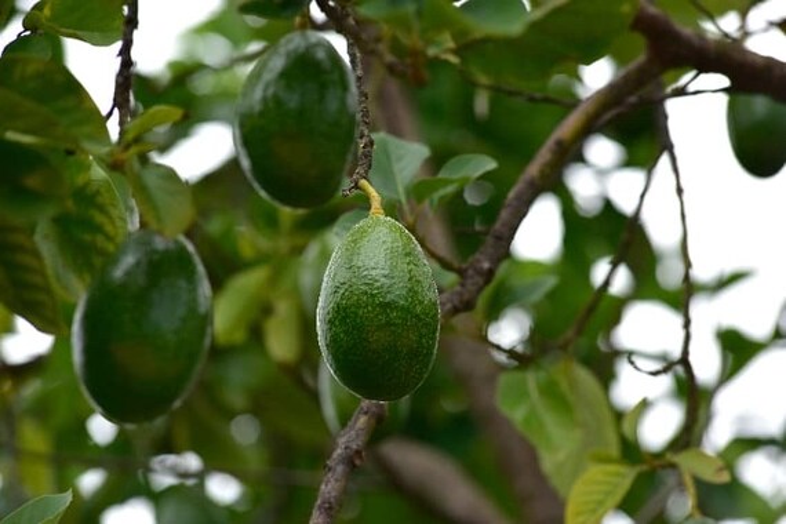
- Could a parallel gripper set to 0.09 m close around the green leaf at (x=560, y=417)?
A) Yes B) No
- A) Yes
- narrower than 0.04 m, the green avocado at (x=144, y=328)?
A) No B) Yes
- A) No
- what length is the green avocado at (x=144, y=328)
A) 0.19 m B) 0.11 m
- B) 0.11 m
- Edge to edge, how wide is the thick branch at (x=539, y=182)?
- 0.02 m
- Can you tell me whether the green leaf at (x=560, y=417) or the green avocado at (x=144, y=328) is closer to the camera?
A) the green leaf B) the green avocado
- B) the green avocado
